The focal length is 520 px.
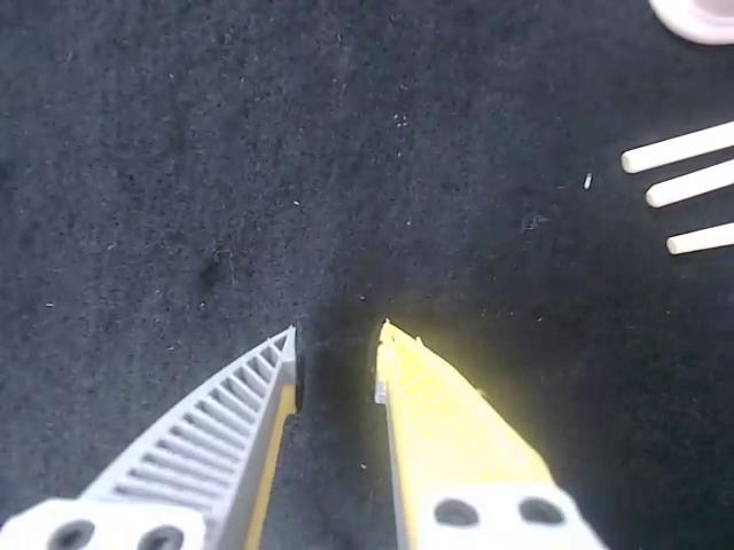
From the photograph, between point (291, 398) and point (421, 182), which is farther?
point (421, 182)

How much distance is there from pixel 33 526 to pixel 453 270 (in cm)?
10.2

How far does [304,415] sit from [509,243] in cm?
7.0

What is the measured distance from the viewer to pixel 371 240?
5.40 inches

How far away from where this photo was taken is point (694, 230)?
0.441 ft

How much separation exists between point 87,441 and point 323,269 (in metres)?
0.08

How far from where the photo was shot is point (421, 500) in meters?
0.08

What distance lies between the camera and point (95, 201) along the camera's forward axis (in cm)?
14.1

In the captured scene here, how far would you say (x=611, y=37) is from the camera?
135mm

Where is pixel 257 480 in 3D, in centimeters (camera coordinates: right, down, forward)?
(-1.7, 3.7, 9.1)

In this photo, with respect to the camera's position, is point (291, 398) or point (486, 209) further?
point (486, 209)

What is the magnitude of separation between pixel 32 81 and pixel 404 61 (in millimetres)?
101

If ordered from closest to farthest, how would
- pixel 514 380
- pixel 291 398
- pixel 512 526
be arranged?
pixel 512 526 → pixel 291 398 → pixel 514 380

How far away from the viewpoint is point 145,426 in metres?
0.14

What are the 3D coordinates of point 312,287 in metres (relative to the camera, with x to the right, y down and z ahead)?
(-0.011, 0.005, 0.138)

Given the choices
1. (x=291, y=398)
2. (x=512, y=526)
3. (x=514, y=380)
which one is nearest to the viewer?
(x=512, y=526)

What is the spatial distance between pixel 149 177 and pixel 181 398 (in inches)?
2.35

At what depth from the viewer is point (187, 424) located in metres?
0.09

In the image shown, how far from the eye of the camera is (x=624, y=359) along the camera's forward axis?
0.14 m

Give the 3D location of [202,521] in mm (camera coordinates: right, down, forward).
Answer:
(-20, 34, 71)

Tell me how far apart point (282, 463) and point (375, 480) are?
0.03 m

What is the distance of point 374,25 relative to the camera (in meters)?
0.14

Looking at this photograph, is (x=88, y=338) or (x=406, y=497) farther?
(x=88, y=338)
